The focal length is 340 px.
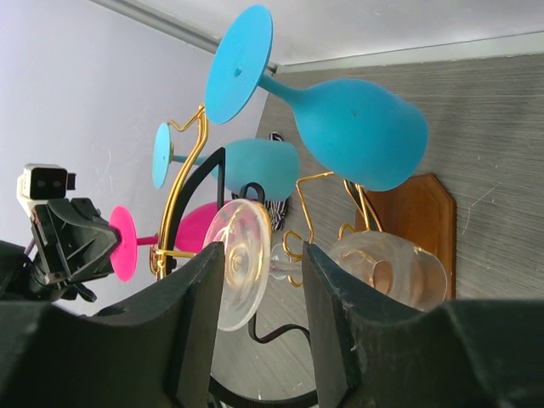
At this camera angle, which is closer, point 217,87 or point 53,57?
point 217,87

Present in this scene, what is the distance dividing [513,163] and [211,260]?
1.096 feet

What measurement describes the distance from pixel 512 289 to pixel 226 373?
603 mm

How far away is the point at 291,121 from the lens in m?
0.67

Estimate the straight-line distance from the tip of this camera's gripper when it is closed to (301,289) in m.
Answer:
0.43

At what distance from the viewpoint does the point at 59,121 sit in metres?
0.66

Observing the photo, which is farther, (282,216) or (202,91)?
(202,91)

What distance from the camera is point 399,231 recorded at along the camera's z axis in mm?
400

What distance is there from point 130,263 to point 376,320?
0.30 metres

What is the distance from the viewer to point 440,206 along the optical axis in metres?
0.36

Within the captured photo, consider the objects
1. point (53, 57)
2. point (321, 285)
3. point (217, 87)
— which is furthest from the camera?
point (53, 57)

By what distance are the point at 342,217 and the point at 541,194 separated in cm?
24.8

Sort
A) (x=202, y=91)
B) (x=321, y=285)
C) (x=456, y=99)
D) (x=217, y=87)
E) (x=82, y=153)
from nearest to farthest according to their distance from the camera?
(x=321, y=285) < (x=217, y=87) < (x=456, y=99) < (x=82, y=153) < (x=202, y=91)

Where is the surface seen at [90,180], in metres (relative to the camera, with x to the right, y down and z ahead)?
(-0.384, -0.059, 0.721)

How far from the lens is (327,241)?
52.4 centimetres

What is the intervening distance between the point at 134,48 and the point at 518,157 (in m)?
0.69

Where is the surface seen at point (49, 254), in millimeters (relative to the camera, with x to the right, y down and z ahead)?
(-244, 52, 370)

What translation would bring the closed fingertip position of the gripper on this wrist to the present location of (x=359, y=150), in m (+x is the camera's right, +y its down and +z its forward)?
(0.062, -0.056, 0.070)

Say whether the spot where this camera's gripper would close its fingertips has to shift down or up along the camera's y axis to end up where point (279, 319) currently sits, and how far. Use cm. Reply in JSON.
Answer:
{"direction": "down", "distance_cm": 18.2}

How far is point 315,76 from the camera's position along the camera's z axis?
627 millimetres

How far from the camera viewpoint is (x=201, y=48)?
731 millimetres

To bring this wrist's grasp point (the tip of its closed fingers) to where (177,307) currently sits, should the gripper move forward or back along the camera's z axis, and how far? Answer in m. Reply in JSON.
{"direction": "back", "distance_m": 0.073}

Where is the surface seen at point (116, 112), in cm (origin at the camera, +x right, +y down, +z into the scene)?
(-32.1, -20.2, 70.3)

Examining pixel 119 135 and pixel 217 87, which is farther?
pixel 119 135

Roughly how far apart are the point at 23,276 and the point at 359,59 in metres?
0.57

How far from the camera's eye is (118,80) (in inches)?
27.01

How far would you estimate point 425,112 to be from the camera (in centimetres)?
41.2
